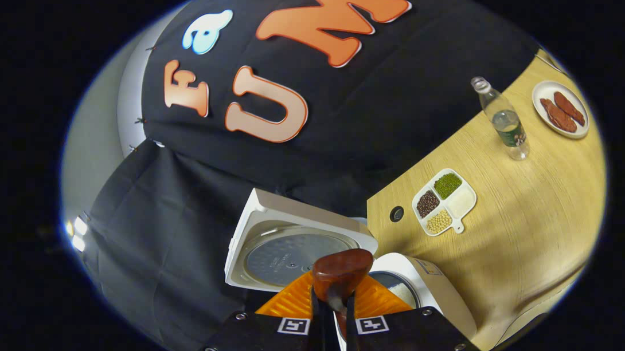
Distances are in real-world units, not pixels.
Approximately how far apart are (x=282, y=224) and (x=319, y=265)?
0.435 feet

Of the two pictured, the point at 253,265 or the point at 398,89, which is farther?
the point at 398,89

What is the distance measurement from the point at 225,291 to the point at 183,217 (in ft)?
1.396

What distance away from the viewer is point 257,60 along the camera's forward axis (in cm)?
43.5

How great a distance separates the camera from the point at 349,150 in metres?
0.642

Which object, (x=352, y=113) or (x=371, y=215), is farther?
(x=371, y=215)

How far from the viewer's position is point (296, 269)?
0.269m

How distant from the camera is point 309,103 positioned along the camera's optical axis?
0.532 meters

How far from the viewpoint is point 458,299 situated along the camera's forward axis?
17.4cm

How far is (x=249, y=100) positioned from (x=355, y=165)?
0.471 m

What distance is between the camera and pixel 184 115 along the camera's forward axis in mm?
564

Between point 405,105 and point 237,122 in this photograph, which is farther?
point 237,122

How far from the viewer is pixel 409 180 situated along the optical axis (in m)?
0.576

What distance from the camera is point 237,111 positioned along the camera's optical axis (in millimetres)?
579

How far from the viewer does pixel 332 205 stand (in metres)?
0.787

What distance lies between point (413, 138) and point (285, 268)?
0.577 metres

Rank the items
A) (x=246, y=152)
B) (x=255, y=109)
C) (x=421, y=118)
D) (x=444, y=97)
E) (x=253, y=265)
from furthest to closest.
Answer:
(x=246, y=152) > (x=255, y=109) > (x=421, y=118) > (x=444, y=97) > (x=253, y=265)

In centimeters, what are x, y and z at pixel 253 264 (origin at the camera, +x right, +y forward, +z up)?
(-9.5, 24.2, -15.2)

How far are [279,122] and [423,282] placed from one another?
62.3 cm

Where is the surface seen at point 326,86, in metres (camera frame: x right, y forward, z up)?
(0.035, 0.478, 0.295)

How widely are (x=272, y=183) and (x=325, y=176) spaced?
229 millimetres

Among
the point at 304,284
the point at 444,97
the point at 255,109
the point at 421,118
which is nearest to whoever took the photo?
the point at 304,284

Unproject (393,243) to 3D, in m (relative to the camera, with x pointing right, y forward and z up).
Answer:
(0.247, 0.492, -0.239)
